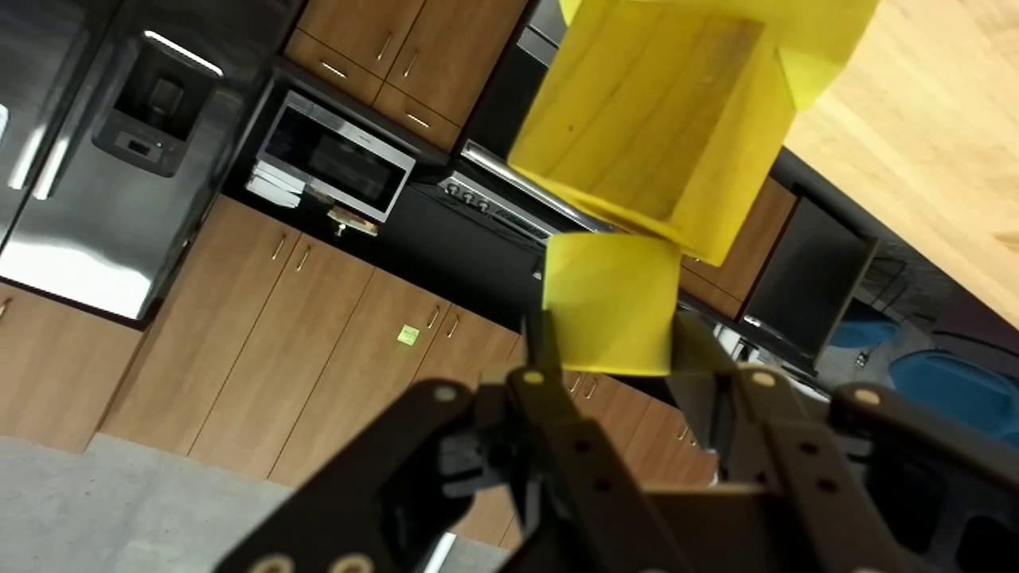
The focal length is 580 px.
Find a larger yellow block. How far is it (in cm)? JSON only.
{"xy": [636, 112], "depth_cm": 14.0}
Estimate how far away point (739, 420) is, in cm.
11.8
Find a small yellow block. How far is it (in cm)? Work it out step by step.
Position in the image: (612, 306)
Endpoints: (603, 373), (615, 233)
Apparent size = √((615 - 603)² + (373 - 233)²) = 141 px
Real size ≈ 3.8 cm
Distance from the camera = focal length · real size / apparent size = 580 · 3.8 / 141 = 15.6 cm
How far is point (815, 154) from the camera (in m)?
0.371
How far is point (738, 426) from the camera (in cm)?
12.0
